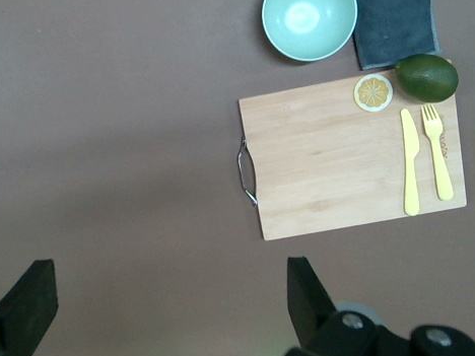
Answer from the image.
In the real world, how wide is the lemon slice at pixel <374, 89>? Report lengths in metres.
About 0.057 m across.
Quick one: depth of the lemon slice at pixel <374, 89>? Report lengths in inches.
About 23.7 in.
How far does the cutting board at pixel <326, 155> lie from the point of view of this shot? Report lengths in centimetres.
61.9 cm from the camera.
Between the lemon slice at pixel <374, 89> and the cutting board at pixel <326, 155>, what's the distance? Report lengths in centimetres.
Close to 12.5 cm.
